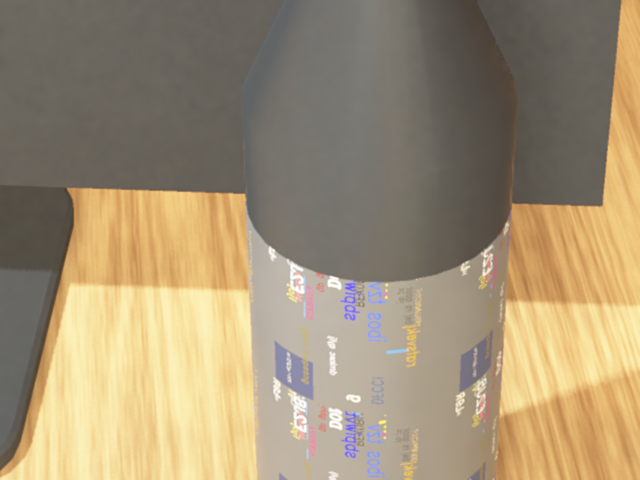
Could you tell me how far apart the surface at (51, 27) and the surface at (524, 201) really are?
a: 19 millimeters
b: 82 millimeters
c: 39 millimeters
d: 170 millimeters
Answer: d
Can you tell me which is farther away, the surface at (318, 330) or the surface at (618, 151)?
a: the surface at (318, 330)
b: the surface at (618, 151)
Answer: b
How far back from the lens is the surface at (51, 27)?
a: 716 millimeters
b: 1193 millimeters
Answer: a
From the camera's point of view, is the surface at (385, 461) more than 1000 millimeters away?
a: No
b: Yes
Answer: a
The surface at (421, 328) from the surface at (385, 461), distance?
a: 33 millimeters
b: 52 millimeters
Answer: b
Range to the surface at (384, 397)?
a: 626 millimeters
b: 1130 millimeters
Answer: a
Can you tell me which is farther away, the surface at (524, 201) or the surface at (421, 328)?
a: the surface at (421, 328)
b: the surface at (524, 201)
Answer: b
